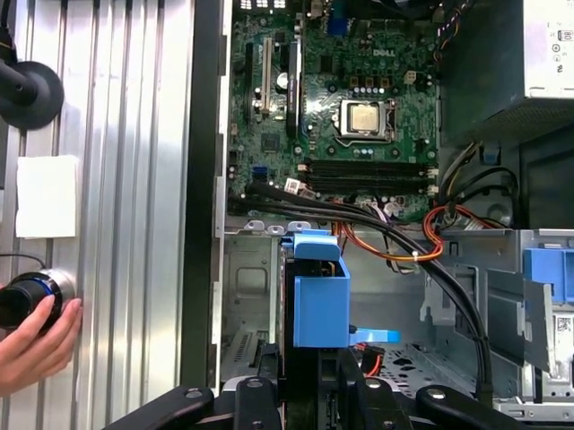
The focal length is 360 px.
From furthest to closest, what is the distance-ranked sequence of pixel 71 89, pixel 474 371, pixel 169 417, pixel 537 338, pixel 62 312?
pixel 71 89
pixel 62 312
pixel 474 371
pixel 537 338
pixel 169 417

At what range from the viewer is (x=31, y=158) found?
419 mm

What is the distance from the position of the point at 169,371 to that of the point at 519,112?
0.45 metres

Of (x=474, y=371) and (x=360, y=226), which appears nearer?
(x=474, y=371)

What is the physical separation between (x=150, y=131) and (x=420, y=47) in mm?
341

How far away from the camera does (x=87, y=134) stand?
0.43m

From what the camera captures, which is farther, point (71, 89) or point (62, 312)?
point (71, 89)

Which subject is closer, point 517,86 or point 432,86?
point 517,86

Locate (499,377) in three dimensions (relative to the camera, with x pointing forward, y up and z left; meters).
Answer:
(0.285, -0.129, -0.172)

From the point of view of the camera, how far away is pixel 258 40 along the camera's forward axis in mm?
418

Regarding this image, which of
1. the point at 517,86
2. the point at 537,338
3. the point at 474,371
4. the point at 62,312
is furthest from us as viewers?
the point at 62,312

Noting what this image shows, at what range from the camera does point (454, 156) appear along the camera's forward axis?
1.390ft

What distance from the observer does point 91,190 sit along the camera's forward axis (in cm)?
42.2

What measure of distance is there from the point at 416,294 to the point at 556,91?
24.7 cm

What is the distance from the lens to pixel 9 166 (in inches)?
16.44

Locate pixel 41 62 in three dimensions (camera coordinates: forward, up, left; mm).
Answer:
(431, 193, 302)

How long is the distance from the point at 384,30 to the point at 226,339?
411 mm

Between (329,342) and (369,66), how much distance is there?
1.251 ft

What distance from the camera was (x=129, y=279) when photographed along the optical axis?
1.368 ft

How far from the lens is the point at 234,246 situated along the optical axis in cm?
41.9

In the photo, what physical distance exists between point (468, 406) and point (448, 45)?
42.5 cm

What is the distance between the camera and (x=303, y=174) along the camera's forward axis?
40.1 cm

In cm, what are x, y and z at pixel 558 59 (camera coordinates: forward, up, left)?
(27.8, 12.7, -21.5)
